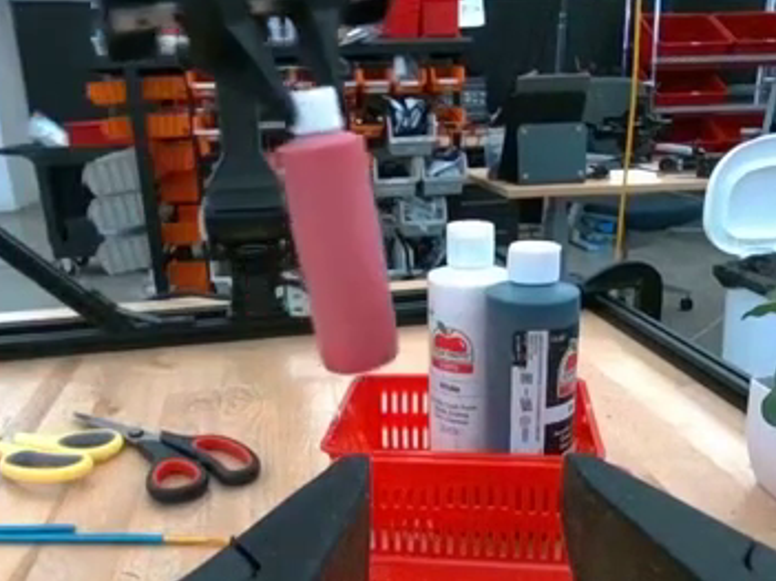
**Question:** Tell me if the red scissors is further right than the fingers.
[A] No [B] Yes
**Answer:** [A]

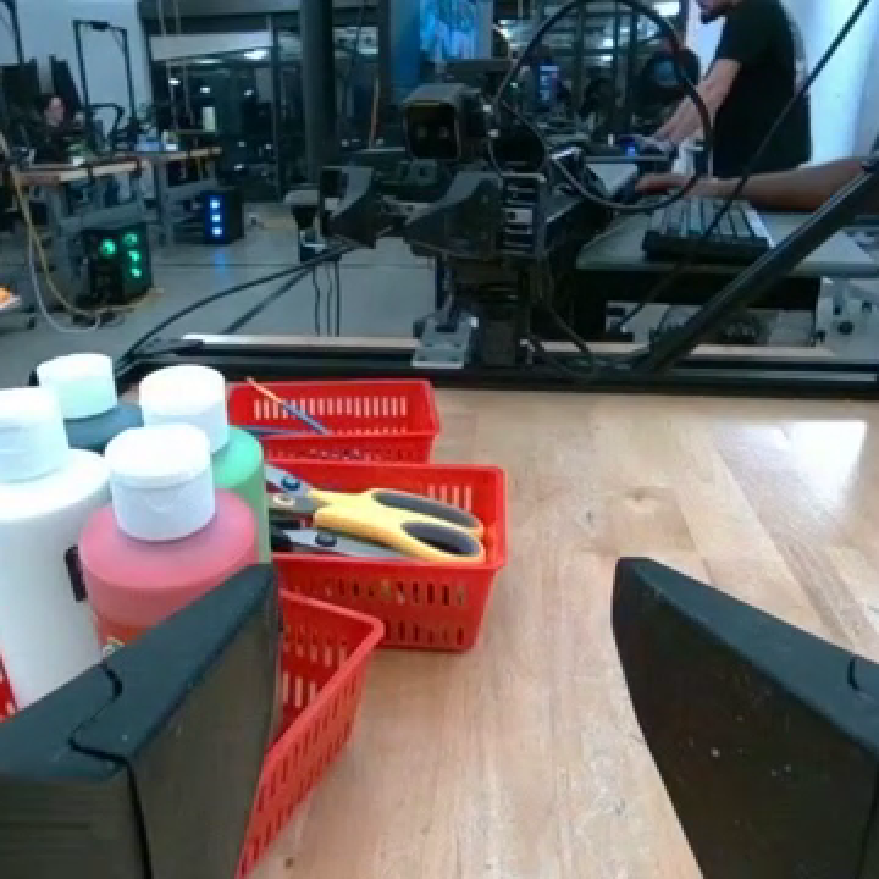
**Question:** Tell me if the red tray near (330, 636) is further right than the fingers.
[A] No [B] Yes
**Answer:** [A]

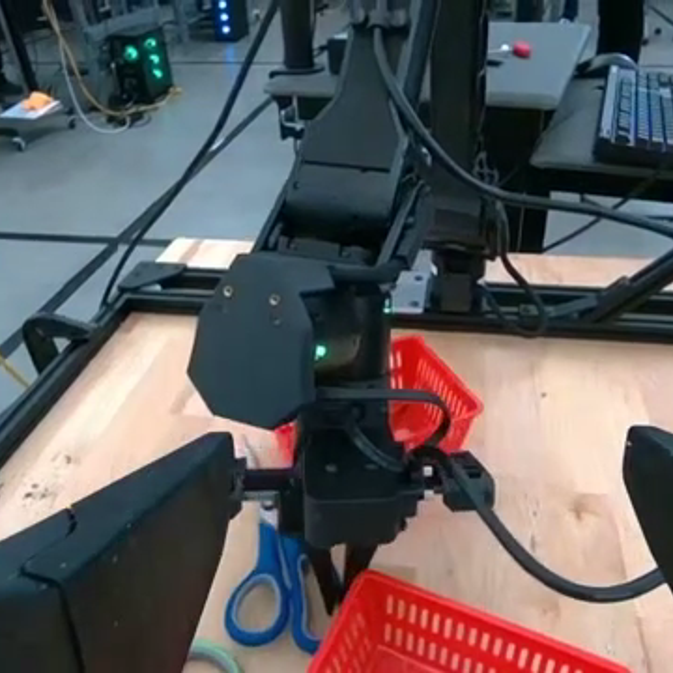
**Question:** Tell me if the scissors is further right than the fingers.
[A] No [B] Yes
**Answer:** [A]

